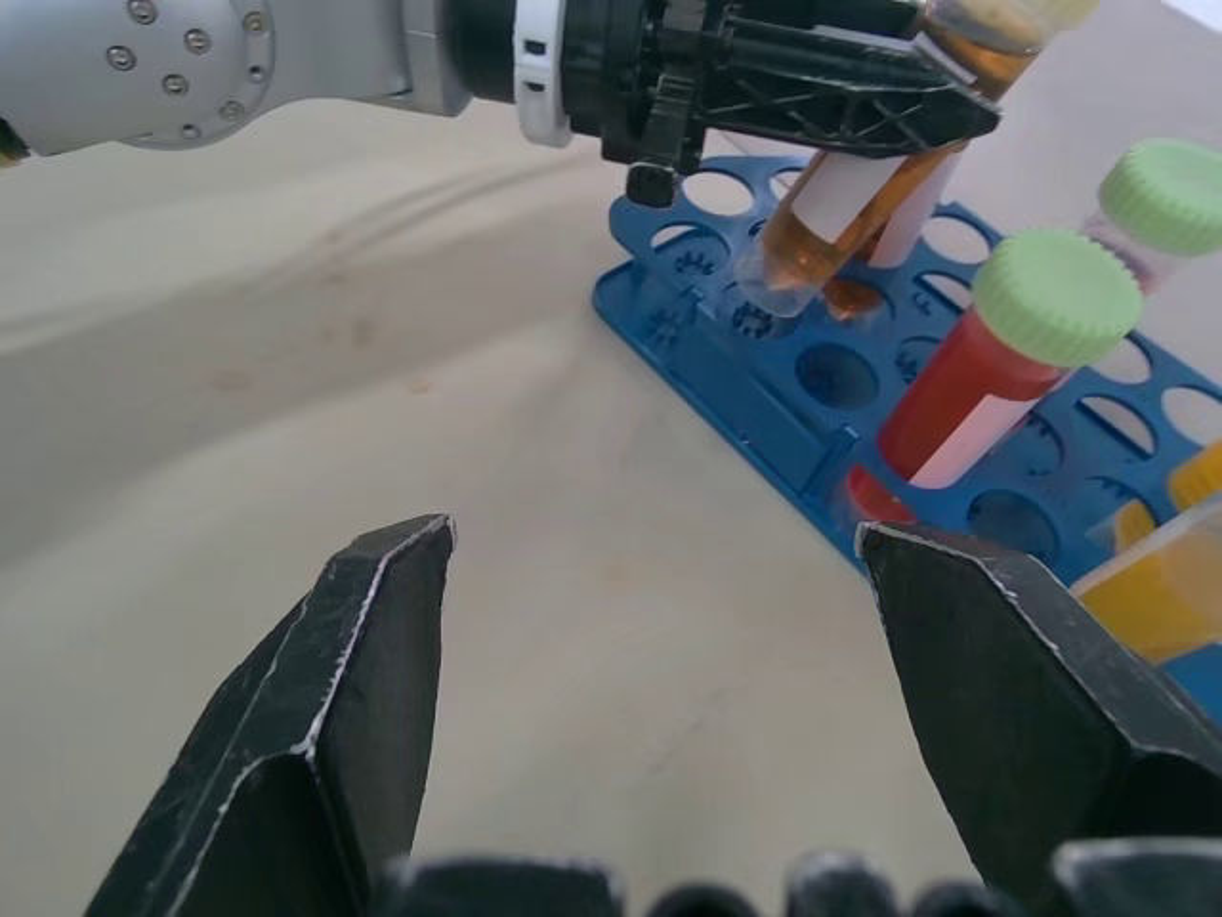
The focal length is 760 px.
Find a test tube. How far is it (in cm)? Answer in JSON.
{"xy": [1058, 300], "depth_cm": 17.1}
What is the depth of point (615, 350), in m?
0.292
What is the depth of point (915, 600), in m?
0.088
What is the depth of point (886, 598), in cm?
9.7
